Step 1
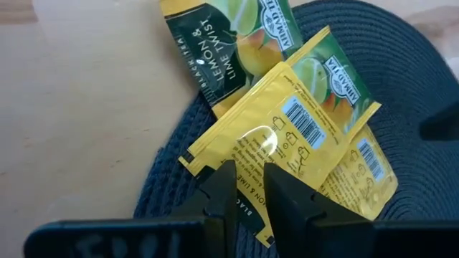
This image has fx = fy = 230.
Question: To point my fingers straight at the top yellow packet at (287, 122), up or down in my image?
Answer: up

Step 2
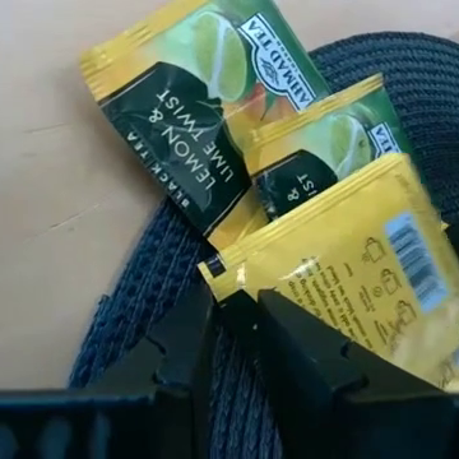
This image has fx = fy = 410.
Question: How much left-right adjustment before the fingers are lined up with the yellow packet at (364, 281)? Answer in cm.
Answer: right by 3.7

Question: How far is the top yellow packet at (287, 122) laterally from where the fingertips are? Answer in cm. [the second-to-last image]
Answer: right by 1.9

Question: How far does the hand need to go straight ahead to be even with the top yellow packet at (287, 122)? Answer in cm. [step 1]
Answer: 1.7

